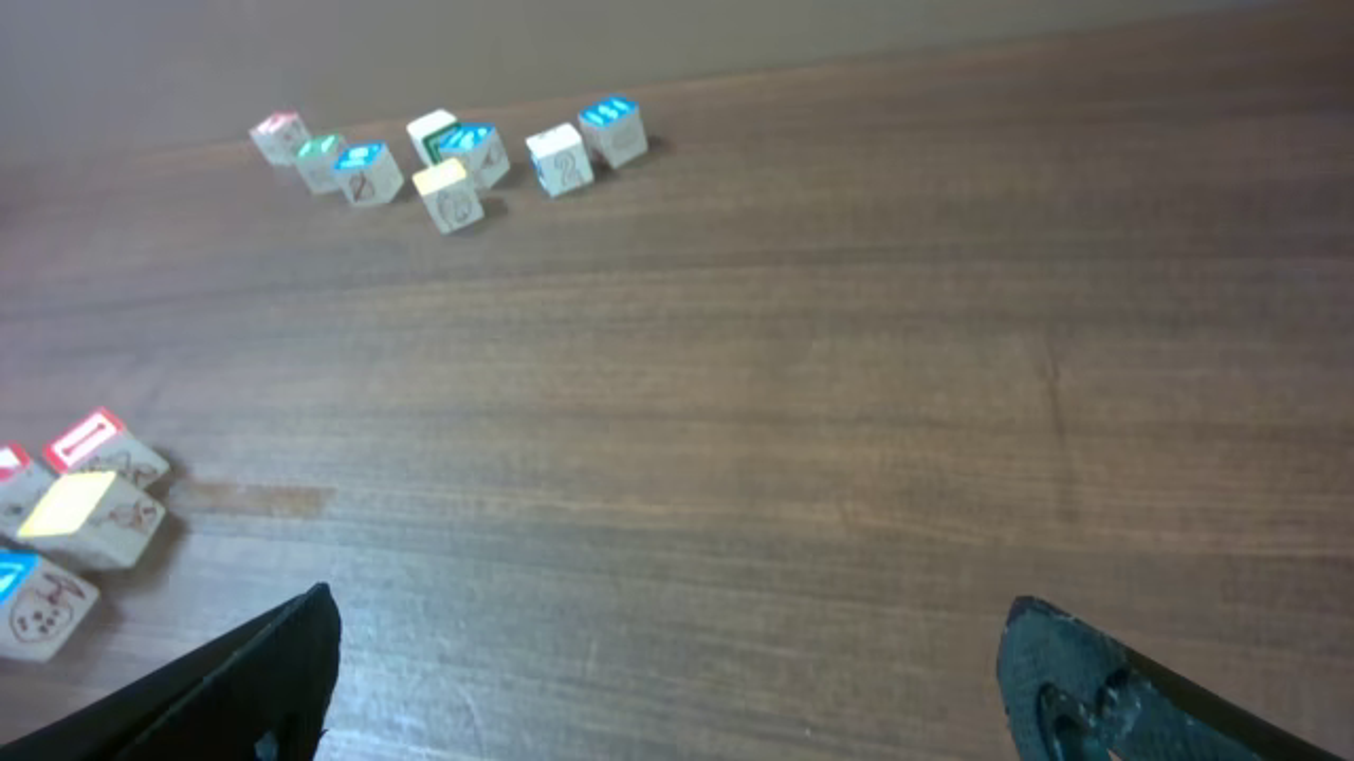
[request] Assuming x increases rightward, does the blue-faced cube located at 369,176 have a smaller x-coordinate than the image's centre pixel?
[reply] Yes.
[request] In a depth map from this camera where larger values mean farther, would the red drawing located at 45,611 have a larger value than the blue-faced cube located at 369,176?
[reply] No.
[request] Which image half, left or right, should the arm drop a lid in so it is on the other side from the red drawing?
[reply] Right.
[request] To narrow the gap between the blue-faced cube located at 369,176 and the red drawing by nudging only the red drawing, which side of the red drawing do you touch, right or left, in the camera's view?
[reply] Left.
